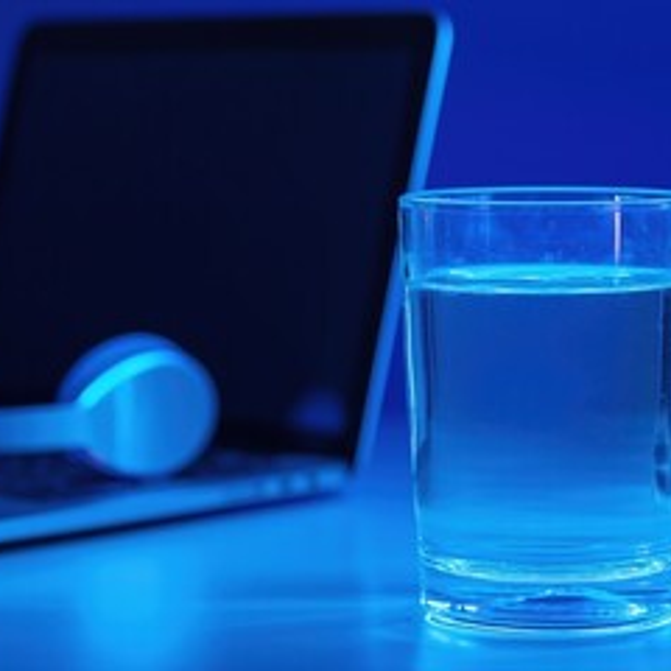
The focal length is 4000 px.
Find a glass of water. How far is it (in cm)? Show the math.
Position in the image: (552, 401)
Opposite edges: (552, 188), (552, 630)
Apparent span = 630 - 188 = 442 px
True span ≈ 11.7 cm
Distance from the camera = focal length * true span / apparent span = 4000 * 11.7 / 442 = 105.9 cm
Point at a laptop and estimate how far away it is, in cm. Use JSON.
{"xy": [107, 250], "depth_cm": 143.8}
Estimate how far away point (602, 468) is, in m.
1.048
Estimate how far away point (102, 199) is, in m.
1.447
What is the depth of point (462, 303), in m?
1.061
